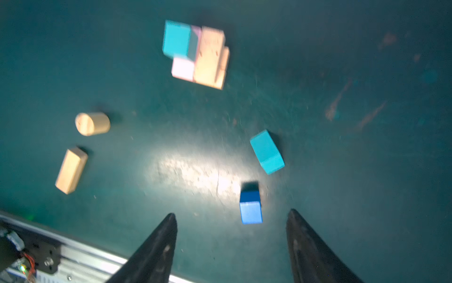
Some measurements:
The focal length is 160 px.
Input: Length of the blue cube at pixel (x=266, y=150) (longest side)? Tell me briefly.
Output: I make the blue cube at pixel (x=266, y=150) about 5.7 centimetres.
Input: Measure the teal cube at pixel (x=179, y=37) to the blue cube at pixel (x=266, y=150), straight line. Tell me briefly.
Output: Estimated: 16.9 centimetres.
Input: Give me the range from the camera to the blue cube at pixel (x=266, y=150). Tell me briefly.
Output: I'd say 22.2 centimetres.
